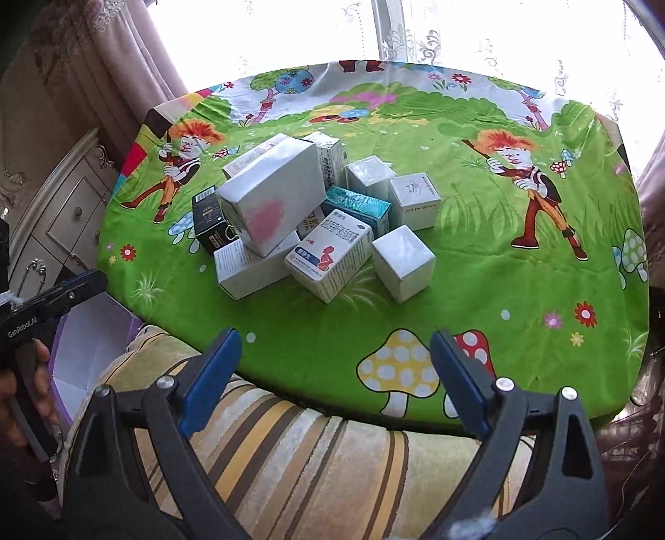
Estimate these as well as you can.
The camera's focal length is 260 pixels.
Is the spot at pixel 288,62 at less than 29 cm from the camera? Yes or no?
No
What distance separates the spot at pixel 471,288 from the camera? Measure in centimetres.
About 20.6 cm
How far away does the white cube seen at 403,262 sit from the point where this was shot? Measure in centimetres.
About 18.2 cm
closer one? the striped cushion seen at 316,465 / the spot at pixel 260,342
The striped cushion seen at 316,465
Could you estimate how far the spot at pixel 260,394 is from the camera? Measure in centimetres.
About 16.8 cm
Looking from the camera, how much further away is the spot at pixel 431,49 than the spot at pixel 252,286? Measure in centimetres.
About 17.5 cm
